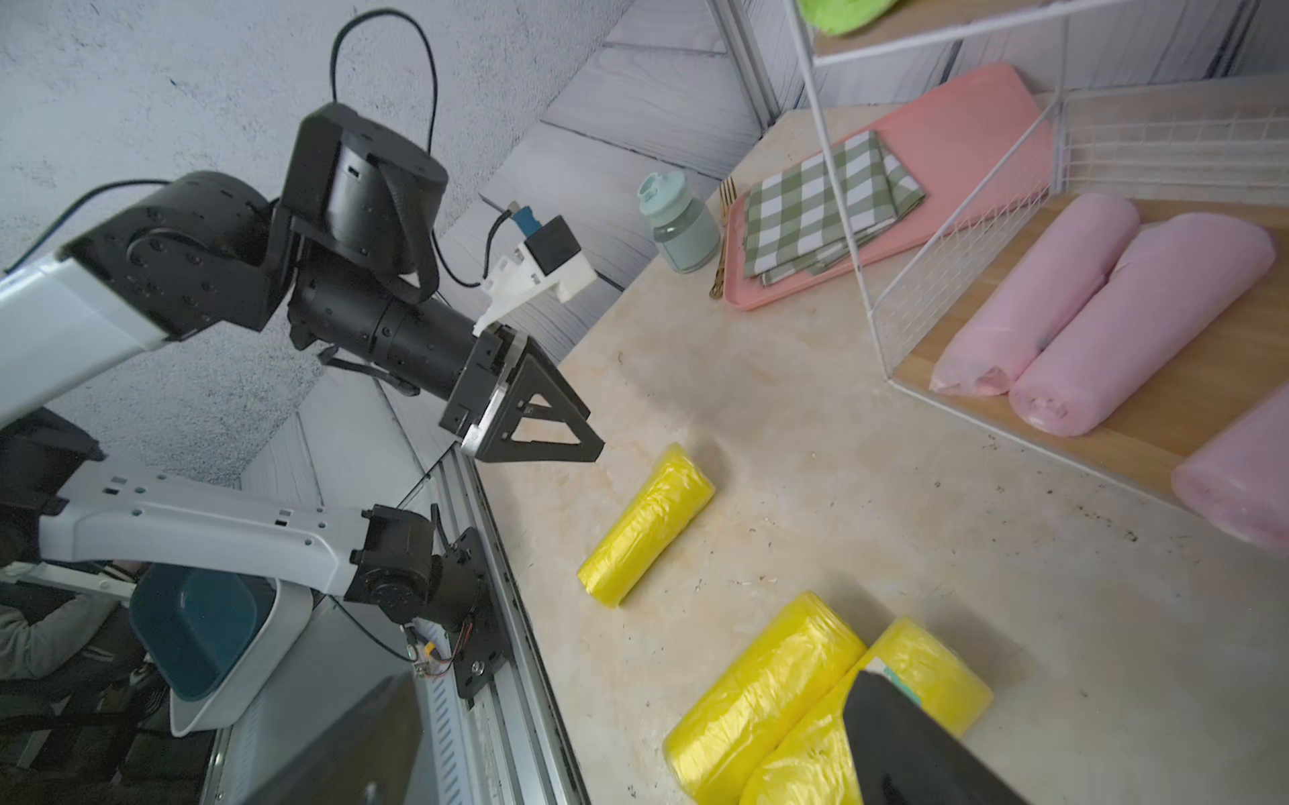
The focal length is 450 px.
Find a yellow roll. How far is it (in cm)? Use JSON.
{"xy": [677, 490], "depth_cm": 38.5}
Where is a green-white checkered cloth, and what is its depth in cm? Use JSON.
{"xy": [794, 239], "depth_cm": 49.8}
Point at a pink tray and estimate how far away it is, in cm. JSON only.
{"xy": [950, 132], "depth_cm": 45.4}
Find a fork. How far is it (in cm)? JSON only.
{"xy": [727, 186], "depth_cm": 64.3}
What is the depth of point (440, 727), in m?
0.46
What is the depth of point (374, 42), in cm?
49.8
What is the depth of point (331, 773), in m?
0.07
